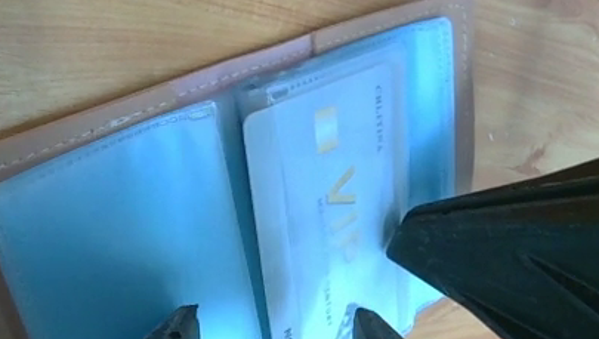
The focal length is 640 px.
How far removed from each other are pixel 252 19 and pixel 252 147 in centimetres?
3.1

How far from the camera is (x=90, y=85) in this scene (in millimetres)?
130

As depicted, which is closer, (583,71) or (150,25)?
(150,25)

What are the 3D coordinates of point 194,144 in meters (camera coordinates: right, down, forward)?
(-0.023, -0.005, 0.142)

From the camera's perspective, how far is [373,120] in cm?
17.6

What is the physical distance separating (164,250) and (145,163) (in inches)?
0.82

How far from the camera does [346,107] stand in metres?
0.17

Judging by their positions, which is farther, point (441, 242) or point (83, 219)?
point (441, 242)

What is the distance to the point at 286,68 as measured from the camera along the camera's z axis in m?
0.16

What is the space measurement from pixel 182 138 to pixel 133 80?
0.051ft

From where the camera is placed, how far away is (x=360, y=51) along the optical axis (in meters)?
0.17

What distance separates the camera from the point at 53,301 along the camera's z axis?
126mm

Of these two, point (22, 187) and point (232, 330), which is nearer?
point (22, 187)

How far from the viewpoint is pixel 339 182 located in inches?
6.71

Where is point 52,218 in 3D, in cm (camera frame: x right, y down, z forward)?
(-4.8, 1.0, 12.3)

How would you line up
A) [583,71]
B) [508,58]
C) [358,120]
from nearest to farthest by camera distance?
[358,120] < [508,58] < [583,71]

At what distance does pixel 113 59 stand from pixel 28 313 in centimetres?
5.4

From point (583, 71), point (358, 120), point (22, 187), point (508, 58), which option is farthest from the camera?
point (583, 71)

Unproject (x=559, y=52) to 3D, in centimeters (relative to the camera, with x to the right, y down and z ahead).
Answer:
(10.3, -4.6, 26.3)

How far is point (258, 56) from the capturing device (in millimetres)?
157

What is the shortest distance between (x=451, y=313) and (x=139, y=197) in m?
0.15

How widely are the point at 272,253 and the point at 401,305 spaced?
6.2 centimetres

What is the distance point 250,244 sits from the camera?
0.16m
